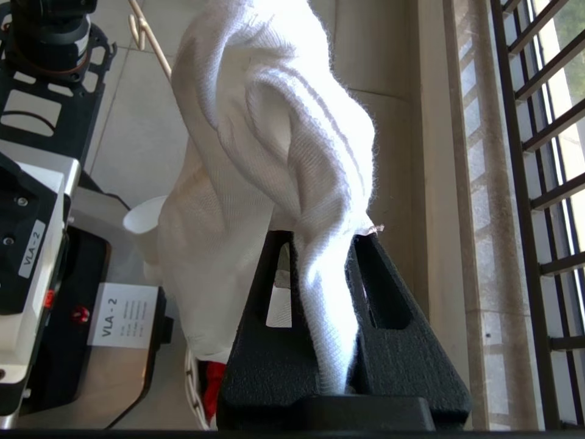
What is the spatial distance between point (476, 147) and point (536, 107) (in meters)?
0.144

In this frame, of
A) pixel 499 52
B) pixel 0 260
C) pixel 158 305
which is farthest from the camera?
pixel 499 52

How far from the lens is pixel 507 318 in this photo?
0.730 metres

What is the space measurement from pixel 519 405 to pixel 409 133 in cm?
80.3

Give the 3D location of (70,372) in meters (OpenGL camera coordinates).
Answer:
(-0.345, -0.239, -0.605)

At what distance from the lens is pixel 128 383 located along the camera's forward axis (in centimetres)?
61.5

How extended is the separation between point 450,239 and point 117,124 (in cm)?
89.3

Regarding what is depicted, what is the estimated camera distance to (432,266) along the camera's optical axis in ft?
3.124

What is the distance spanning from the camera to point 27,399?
0.581m

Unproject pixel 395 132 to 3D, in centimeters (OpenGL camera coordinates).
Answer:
(31.6, 26.6, -121.6)

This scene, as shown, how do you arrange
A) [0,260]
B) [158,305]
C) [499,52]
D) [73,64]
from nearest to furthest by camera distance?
1. [0,260]
2. [73,64]
3. [158,305]
4. [499,52]

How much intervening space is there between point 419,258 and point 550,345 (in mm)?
400

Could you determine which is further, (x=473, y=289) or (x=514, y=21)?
(x=514, y=21)

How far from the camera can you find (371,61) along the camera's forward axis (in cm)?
130.4

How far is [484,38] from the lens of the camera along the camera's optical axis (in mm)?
1036

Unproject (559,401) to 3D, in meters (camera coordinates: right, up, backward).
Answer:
(0.427, -0.291, -0.632)

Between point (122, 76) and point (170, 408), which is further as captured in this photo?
point (122, 76)

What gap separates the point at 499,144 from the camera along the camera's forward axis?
894 millimetres

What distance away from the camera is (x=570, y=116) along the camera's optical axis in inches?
27.67

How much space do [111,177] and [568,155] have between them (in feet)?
3.347

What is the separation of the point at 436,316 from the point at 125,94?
39.07 inches

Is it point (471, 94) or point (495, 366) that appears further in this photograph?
point (471, 94)

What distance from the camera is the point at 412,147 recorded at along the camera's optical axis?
1.205 m
